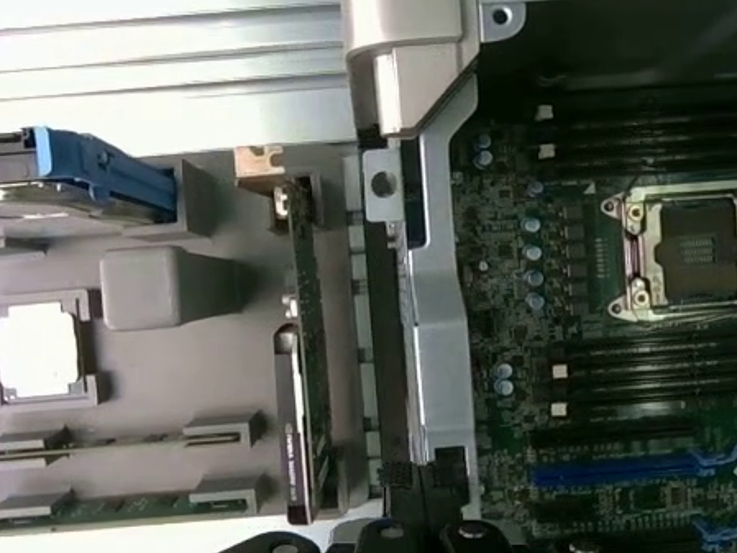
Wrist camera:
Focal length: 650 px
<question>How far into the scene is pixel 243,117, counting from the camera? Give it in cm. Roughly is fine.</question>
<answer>about 37 cm</answer>
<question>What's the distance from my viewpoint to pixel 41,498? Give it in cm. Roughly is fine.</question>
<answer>about 36 cm</answer>
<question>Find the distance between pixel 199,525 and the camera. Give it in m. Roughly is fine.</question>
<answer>about 0.37 m</answer>
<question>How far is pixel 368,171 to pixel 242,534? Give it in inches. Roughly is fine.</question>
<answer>about 10 in</answer>
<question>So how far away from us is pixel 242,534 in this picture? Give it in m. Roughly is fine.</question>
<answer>about 0.37 m</answer>
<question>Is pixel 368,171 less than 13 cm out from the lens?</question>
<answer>no</answer>
